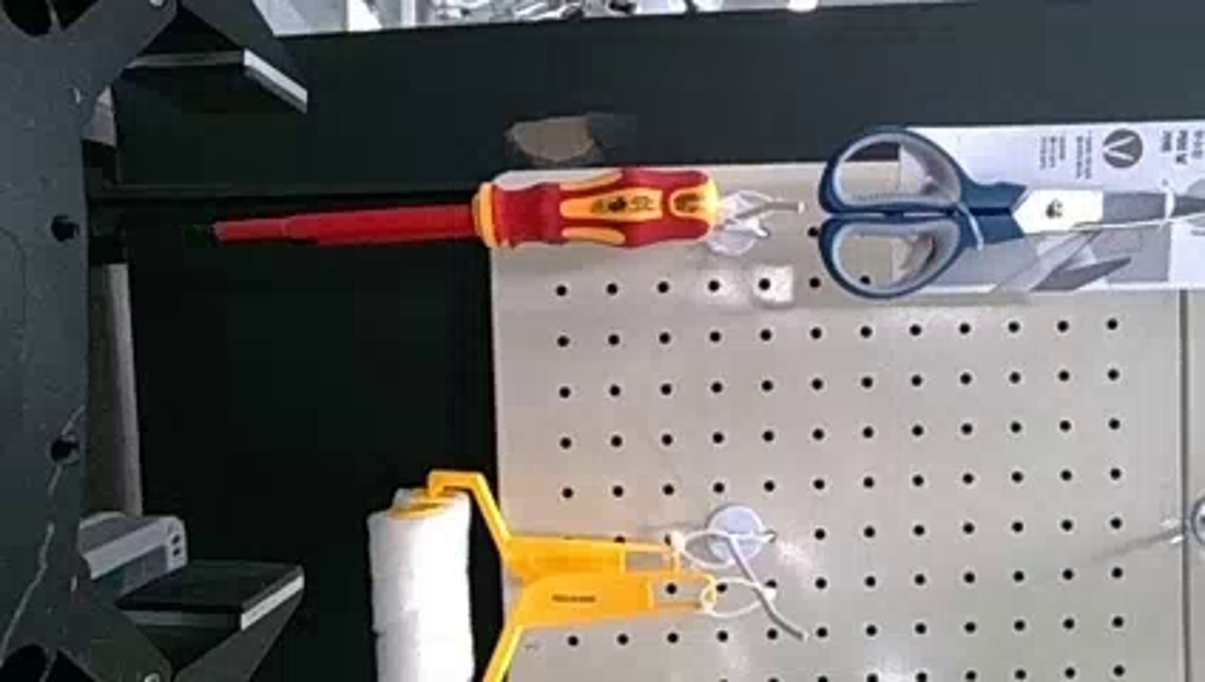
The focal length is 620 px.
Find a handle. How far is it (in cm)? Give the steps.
Location: (936, 234)
Edges: (822, 257), (956, 257)
Span in the image = 956 − 822 = 134 px
Actual span ≈ 5.6 cm
Depth = focal length × actual span ÷ span in the image = 620 × 5.6 ÷ 134 = 25.9 cm
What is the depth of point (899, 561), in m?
0.365
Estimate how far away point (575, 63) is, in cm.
40.1
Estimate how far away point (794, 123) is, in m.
0.399
